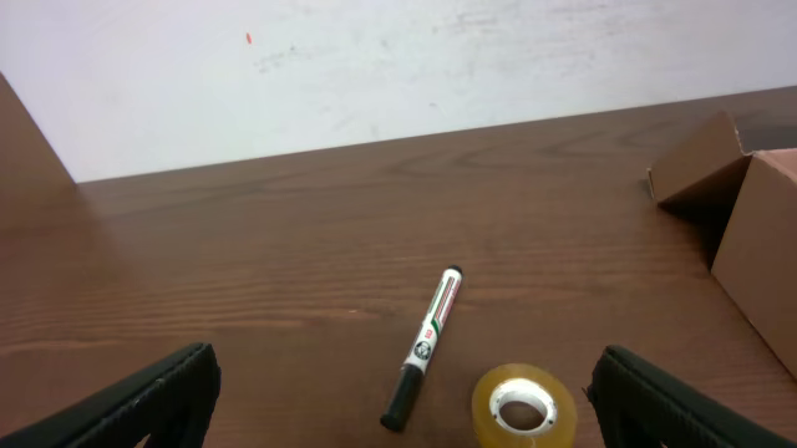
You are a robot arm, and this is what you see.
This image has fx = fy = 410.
Q1. Quick one: lateral offset from the jaws to the black-capped white marker, in millimeters? Answer in JSON. Count left as positive.
A1. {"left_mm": -9}

Q2. Question for the scene: gripper goes 80 millimeters ahead in its facing direction — is the black-capped white marker still beyond it? Answer in JSON.
A2. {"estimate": true}

Q3. Along the approach direction, how far must the gripper still advance to reach the tape roll, in millimeters? Answer in JSON.
A3. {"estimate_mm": 96}

